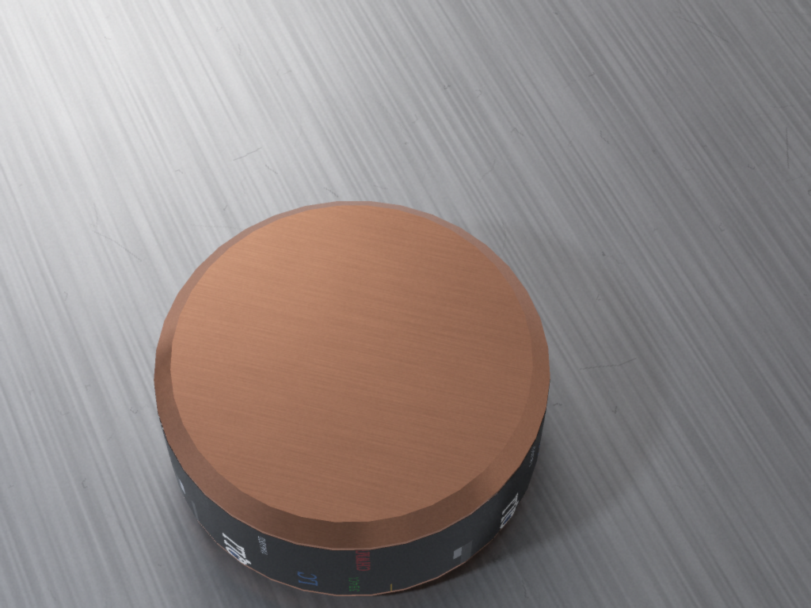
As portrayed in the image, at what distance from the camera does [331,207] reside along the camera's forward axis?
0.361 meters

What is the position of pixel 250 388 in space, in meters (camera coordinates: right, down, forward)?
(-0.033, 0.018, 0.337)

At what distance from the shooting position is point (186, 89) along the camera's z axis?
16.61 inches

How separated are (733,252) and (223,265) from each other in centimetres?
12.9

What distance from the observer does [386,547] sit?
0.324 metres

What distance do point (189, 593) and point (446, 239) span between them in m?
0.096

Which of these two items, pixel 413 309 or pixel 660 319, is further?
pixel 660 319

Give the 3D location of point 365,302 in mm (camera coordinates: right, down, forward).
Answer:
(-9, 0, 348)

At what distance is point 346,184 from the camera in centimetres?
40.7

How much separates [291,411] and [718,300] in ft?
0.382

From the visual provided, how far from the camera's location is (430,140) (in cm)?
41.4

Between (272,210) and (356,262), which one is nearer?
(356,262)

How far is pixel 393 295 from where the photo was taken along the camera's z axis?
34.9cm

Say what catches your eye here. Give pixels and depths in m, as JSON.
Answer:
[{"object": "can", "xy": [352, 396], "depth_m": 0.336}]

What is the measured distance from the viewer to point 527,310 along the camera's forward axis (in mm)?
349

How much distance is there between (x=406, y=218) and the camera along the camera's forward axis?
359mm

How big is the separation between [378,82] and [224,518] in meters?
0.141

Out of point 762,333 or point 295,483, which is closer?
point 295,483
